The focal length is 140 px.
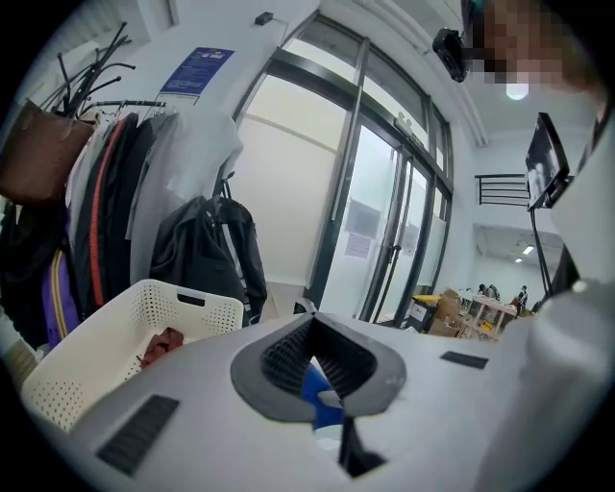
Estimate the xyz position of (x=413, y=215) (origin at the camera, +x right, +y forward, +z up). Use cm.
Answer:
(137.0, 165.8, 37.0)

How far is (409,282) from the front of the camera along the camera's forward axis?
1.852 meters

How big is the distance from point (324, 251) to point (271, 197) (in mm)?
601

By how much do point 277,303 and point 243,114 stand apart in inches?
61.48

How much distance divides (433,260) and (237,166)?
3.115m

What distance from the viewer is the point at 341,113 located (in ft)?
3.730

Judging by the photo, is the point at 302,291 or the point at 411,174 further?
the point at 411,174

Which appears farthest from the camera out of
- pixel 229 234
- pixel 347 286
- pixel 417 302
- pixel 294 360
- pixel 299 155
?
pixel 417 302

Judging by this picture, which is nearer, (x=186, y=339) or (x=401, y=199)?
(x=186, y=339)

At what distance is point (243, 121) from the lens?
85.2cm

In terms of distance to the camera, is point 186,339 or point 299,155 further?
point 299,155

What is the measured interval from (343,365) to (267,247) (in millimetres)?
1062

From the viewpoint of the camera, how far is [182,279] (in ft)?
1.281

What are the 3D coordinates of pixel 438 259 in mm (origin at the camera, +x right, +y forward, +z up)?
(2450, 2217, -308)

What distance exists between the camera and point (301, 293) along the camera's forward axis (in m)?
1.263

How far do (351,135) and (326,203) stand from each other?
668 mm

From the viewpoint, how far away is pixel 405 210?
1.502 m

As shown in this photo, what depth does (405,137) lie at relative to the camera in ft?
4.423

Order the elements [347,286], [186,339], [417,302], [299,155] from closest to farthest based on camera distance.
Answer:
[186,339] < [299,155] < [347,286] < [417,302]

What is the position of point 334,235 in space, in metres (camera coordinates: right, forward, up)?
(0.216, 1.223, 0.067)

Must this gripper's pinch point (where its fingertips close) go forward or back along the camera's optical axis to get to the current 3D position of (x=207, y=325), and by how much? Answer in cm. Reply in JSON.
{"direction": "forward", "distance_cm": 16.9}

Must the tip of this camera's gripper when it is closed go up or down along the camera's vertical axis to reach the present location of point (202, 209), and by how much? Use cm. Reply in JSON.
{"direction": "up", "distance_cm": 16.4}

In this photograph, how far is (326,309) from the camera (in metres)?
1.355

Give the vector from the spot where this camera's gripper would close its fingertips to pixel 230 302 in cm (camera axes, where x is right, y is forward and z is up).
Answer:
(-19.0, 18.6, -8.1)

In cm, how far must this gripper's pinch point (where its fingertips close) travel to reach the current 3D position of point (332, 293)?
133.3

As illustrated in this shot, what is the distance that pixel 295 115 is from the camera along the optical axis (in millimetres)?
988

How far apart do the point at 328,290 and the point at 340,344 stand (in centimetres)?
131.4
